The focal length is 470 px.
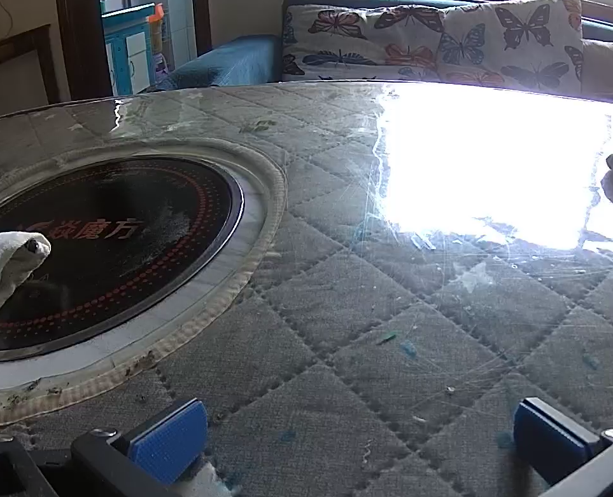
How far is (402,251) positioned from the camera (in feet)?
0.78

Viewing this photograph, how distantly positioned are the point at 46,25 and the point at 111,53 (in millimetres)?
766

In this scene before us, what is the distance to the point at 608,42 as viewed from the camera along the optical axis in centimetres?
147.1

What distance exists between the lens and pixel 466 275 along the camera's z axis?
0.22 metres

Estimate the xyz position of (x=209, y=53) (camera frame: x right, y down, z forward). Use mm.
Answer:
(-337, -660, 1489)

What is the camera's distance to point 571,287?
203 millimetres

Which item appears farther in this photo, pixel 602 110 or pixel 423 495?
pixel 602 110

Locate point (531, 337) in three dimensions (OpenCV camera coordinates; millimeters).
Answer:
(93, 36, 178)

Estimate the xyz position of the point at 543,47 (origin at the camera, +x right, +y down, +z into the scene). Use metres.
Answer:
(0.862, -0.780, 1.508)

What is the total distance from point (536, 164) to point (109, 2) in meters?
3.92

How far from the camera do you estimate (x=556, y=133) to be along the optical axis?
1.268 ft

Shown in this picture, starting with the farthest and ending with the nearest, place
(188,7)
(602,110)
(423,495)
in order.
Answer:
(188,7)
(602,110)
(423,495)

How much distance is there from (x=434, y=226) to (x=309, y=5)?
1720mm

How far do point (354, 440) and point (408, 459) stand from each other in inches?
0.76

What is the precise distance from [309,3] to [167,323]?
186.8cm

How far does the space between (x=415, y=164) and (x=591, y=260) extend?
0.473 feet

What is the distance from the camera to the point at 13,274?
233 mm

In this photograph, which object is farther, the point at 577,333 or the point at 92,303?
the point at 92,303

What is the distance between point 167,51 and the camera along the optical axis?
12.198 ft

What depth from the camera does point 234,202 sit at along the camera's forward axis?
29.4 centimetres

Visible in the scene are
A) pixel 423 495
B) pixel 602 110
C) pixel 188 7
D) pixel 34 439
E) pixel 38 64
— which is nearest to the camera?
pixel 423 495

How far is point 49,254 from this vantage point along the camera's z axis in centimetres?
26.6

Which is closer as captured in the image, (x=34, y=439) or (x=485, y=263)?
(x=34, y=439)
